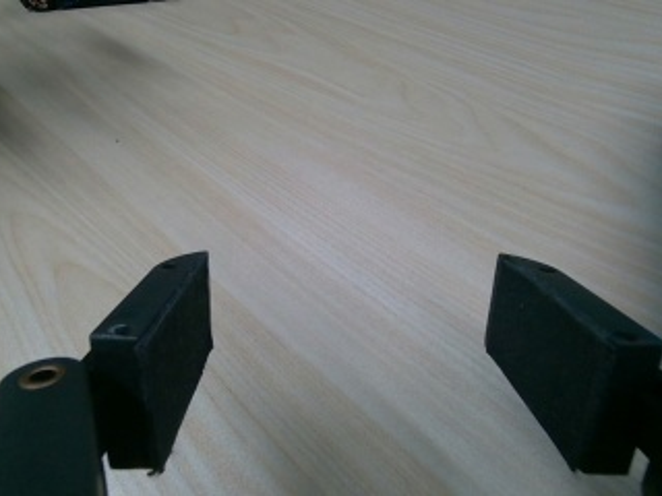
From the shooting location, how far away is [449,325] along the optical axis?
145mm

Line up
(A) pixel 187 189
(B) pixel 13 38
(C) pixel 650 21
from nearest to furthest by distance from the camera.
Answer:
(A) pixel 187 189 < (C) pixel 650 21 < (B) pixel 13 38

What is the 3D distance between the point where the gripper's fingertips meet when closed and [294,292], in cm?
4.5

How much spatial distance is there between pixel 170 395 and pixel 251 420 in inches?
2.31

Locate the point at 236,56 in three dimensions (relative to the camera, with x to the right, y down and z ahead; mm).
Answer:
(-56, -114, 263)

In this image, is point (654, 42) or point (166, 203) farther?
point (654, 42)

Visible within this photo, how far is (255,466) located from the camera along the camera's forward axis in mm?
119

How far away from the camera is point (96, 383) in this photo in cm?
6.4

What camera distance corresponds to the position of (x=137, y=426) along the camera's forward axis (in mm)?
66

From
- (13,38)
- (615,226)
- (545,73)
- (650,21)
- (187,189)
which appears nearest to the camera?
(615,226)

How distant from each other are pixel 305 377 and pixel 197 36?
0.800 ft

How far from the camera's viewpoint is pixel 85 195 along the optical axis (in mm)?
191

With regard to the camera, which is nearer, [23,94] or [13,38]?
[23,94]

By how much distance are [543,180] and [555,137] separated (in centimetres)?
3.1

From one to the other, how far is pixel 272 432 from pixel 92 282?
0.089 metres

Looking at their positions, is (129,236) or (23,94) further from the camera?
(23,94)

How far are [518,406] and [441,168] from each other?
0.101 meters

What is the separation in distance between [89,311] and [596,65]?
0.265 meters

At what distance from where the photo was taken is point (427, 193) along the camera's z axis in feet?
0.601

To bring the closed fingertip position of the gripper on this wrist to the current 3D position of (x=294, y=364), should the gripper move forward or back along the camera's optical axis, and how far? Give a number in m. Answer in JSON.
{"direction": "forward", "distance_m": 0.025}

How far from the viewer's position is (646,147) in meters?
0.196

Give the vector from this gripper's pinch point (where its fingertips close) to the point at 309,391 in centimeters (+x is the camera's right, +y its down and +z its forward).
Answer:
(-0.9, 3.6, 1.9)

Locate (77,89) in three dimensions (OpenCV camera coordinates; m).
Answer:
(-0.146, -0.091, 0.249)

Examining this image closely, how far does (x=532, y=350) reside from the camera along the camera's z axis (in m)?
0.086

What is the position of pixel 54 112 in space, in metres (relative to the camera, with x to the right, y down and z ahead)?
(-0.150, -0.074, 0.235)

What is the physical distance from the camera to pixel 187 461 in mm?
120

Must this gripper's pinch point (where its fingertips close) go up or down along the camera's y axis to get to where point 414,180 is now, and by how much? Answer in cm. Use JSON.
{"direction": "up", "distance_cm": 3.4}
